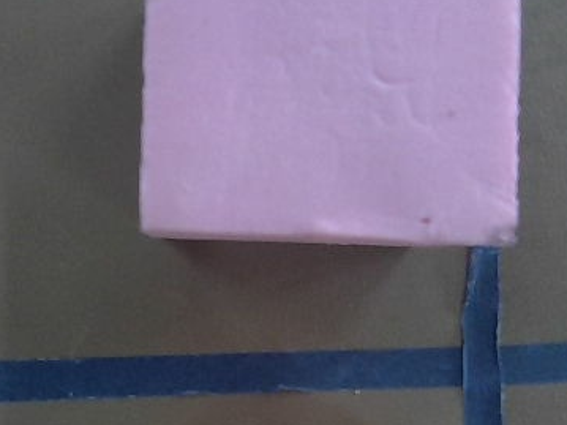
Give the depth of pixel (45, 176) relative to the camera. Report lengths in millimeters. Answer in JSON. Answer: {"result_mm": 172}
Give the depth of pixel (403, 161) relative to the camera. Report lengths in millimeters. Answer in JSON. Answer: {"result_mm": 121}
Give the depth of pixel (482, 394) relative to the camera. Report lengths in millimeters. Answer in JSON. Answer: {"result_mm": 182}
Give the depth of pixel (217, 288) relative to the camera. Report lengths in millimeters. Answer in JSON. Answer: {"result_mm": 175}
Give the depth of pixel (236, 258) relative to the camera. Report lengths in millimeters. Answer in JSON. Answer: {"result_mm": 176}
